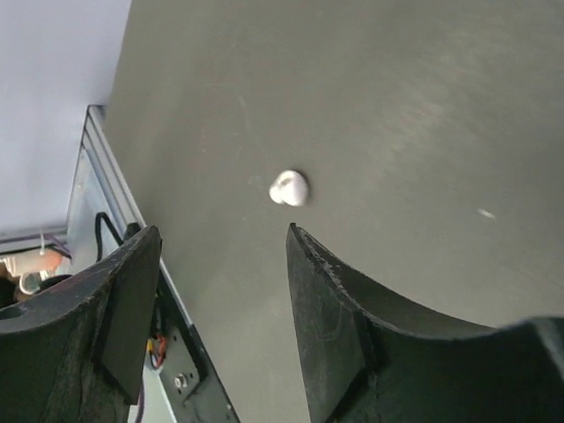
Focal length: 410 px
TCP lateral offset to the small white curved plastic earbud: 4cm right
end effector approach offset of the small white curved plastic earbud: 8cm
